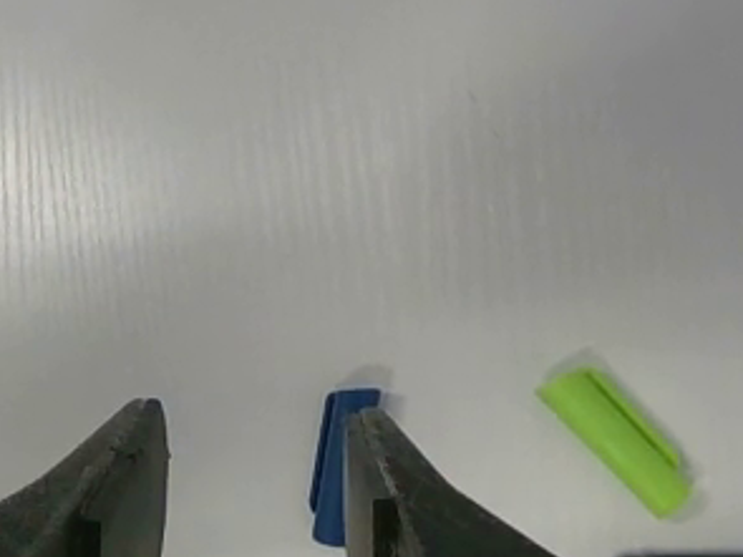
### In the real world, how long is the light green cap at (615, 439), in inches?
1.6 in, roughly.

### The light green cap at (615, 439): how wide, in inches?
That'd be about 0.6 in.

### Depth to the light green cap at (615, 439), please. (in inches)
Approximately 9.2 in.

